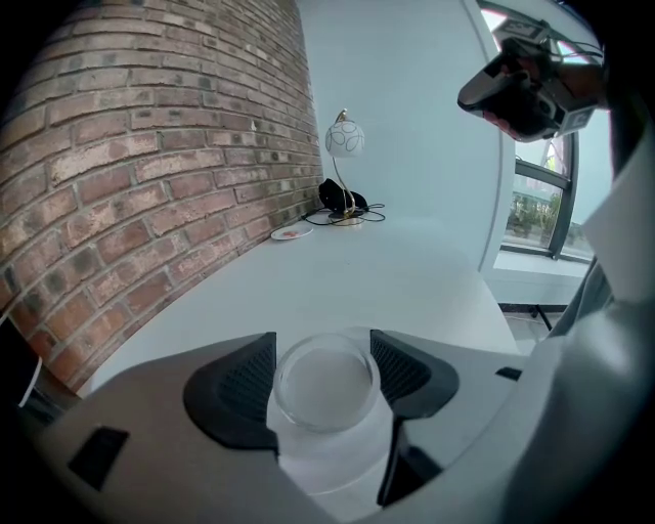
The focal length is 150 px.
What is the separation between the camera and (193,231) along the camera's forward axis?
11.87 inches

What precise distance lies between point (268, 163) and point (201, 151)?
0.849 feet

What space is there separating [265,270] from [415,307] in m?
0.32

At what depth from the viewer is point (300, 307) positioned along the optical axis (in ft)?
0.79

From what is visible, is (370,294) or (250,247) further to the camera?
(250,247)

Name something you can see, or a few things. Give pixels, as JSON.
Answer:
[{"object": "clear cup", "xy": [325, 385]}]

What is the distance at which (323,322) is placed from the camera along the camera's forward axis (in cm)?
20.9

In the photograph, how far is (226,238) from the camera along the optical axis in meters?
0.39

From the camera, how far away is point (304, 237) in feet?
1.66

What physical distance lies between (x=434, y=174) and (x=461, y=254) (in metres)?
0.62

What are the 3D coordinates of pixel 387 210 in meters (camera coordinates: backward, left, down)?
(-0.747, -0.309, -0.255)

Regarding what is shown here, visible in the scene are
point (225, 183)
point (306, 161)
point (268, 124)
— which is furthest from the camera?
point (306, 161)

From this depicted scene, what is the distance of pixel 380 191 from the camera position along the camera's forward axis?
82.7 cm

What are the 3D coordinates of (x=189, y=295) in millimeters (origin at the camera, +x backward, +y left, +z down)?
(-283, 318, 83)

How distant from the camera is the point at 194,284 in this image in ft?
1.03

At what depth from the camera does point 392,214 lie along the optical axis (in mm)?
666

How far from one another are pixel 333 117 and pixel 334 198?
1.731 ft
